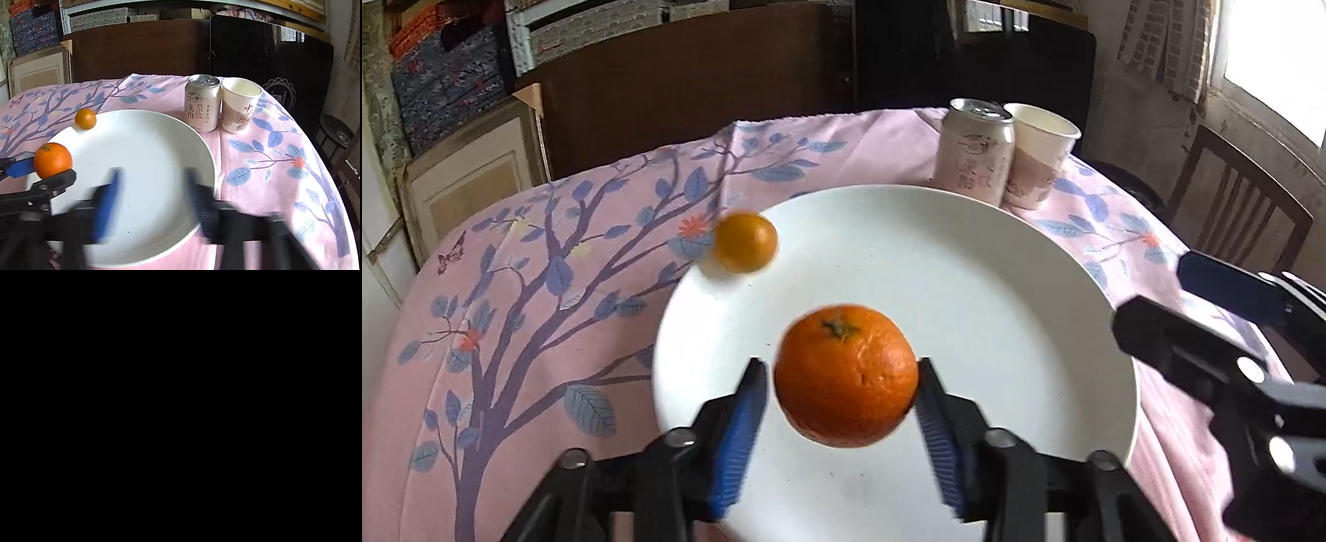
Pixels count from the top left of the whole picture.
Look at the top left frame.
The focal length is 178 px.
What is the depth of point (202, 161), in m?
0.222
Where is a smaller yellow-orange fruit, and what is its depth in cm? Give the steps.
Position in the image: (85, 118)
Edge pixels: (85, 107), (85, 130)
Apparent size = 130 − 107 = 23 px
Real size ≈ 3.7 cm
Distance from the camera = focal length × real size / apparent size = 178 × 3.7 / 23 = 28.6 cm
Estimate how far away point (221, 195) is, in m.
0.203
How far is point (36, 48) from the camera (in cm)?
107.7
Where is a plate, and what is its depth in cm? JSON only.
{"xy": [153, 147], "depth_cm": 27.6}
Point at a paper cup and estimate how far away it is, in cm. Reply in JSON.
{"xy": [239, 107], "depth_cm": 25.8}
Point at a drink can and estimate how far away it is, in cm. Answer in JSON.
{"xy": [203, 107], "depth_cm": 27.5}
